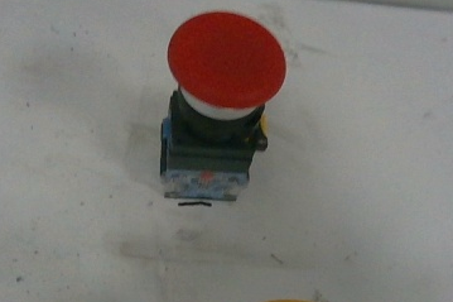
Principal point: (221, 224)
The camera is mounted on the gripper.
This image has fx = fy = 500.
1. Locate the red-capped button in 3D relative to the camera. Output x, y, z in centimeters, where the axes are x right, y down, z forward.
(0.1, -5.3, 15.8)
